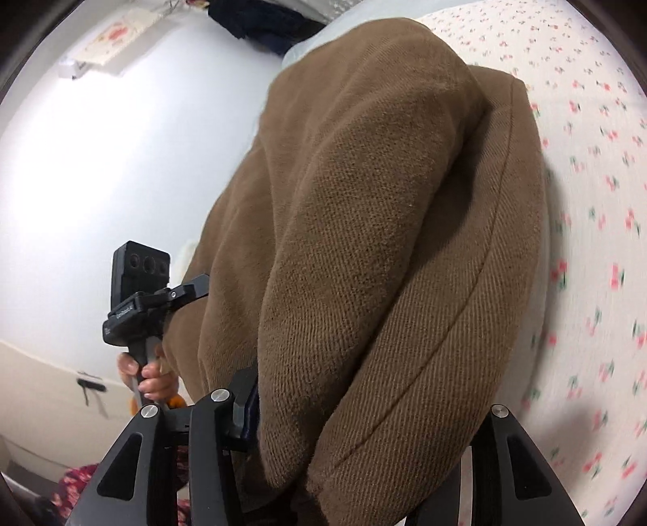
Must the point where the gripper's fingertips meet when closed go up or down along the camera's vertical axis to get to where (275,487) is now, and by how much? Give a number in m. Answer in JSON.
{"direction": "down", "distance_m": 0.035}

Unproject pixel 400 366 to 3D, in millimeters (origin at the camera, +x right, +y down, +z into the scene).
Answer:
(19, 22, 61)

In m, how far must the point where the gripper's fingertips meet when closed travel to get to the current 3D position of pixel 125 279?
0.22

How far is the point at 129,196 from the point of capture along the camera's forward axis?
1.08m

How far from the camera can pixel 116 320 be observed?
17.7 cm

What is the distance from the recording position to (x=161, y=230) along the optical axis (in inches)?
48.61

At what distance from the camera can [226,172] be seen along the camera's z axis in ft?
4.78

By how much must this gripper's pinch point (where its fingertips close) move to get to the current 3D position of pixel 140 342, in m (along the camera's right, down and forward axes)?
(-0.205, 0.029, 0.084)

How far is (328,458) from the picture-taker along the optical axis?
0.198 feet

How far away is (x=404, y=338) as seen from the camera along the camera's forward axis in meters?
0.06

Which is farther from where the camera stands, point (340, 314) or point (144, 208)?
point (144, 208)

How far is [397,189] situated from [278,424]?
78mm

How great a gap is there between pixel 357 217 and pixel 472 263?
0.04 metres

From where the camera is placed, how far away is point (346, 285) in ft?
0.22

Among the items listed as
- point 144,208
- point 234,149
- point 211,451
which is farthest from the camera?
point 234,149

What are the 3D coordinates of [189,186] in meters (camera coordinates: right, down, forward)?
(-0.853, -0.602, 1.312)

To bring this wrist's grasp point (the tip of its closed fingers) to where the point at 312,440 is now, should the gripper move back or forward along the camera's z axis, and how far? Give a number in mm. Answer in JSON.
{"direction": "back", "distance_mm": 62}

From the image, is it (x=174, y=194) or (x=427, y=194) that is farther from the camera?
(x=174, y=194)

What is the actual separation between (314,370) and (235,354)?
6.5cm

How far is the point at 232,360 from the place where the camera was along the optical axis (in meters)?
0.11

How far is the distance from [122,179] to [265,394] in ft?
5.50

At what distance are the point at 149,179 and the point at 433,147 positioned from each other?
5.427ft

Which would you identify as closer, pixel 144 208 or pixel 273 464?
pixel 273 464

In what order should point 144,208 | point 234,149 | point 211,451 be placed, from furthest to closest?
1. point 234,149
2. point 144,208
3. point 211,451

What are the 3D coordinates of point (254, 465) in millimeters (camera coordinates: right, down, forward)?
(-25, 64, 68)

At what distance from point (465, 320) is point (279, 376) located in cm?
5.4

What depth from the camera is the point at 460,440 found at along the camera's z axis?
49 millimetres
